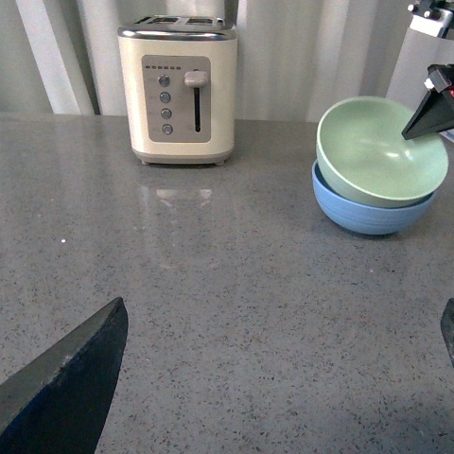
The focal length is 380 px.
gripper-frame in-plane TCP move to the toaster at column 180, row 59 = 0.089 meters left, 0.023 meters up
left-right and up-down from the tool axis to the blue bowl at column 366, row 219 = 0.115 meters right, 0.113 meters down
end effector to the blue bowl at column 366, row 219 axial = 0.264 meters
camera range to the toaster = 0.461 meters
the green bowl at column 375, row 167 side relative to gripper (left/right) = right
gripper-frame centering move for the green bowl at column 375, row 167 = 0.146 meters right, 0.088 meters down
